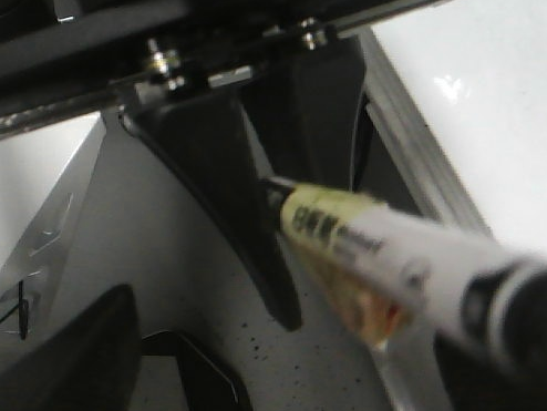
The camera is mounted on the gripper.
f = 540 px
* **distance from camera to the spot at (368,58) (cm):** 31.0
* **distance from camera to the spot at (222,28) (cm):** 13.5
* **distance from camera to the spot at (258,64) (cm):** 14.7
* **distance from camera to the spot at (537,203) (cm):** 24.1
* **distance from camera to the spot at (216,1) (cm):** 11.6
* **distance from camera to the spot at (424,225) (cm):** 9.8
